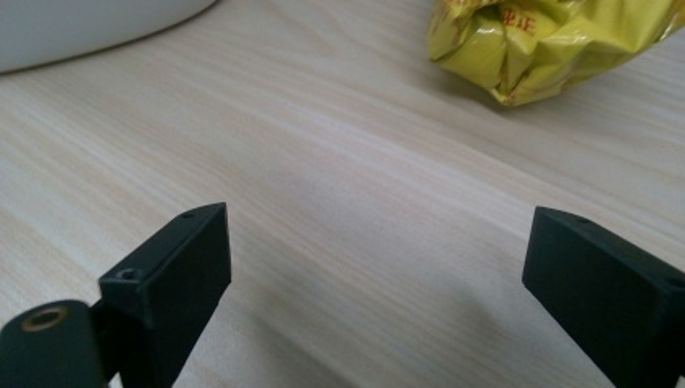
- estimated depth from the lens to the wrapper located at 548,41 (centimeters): 11.6
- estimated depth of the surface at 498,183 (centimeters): 13.5
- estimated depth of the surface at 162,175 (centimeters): 13.4
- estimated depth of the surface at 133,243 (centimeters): 12.1
